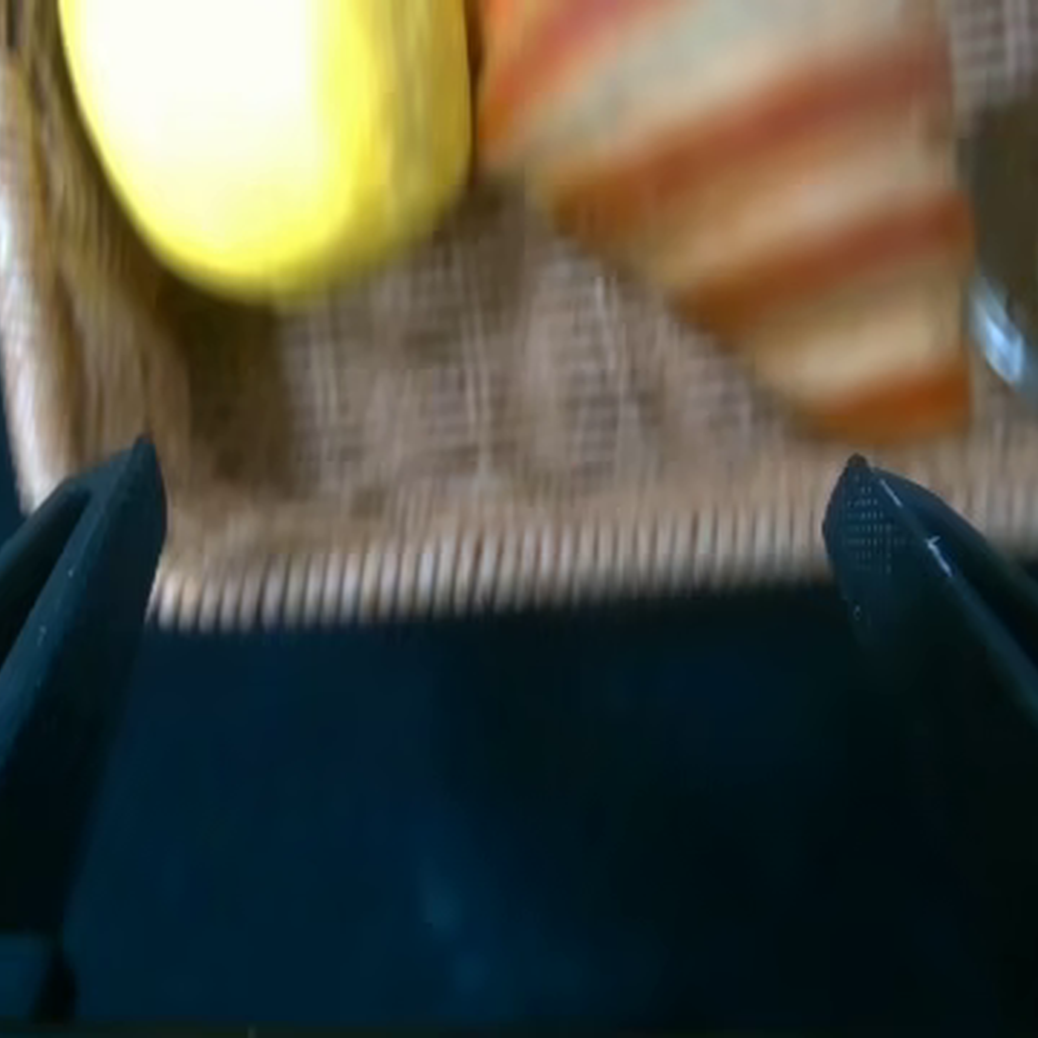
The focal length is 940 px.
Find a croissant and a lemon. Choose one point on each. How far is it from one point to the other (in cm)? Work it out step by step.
Croissant: at (716, 131), depth ≈ 14.9 cm
Lemon: at (275, 111), depth ≈ 14.1 cm
Difference in the image plane ≈ 6.9 cm
Depth difference = 14.9 - 14.1 = 0.8 cm
Straight-line distance = √(difference in the image plane² + depth difference²) = √(6.9² + 0.8²) = 6.9 cm
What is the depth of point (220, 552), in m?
0.184
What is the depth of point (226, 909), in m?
0.222
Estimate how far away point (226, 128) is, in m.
0.143
